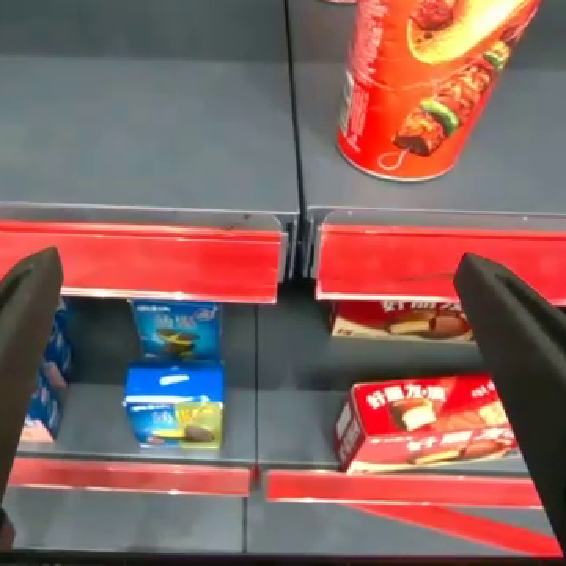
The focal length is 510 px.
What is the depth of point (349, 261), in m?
0.265
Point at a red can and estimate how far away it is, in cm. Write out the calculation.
Pixel: (433, 46)
Endpoints: (346, 73), (489, 93)
Apparent span = √((489 − 346)² + (93 − 73)²) = 144 px
True span ≈ 6.7 cm
Distance = focal length × true span ÷ apparent span = 510 × 6.7 ÷ 144 = 23.7 cm
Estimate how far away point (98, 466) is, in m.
0.573
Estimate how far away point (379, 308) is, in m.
0.628
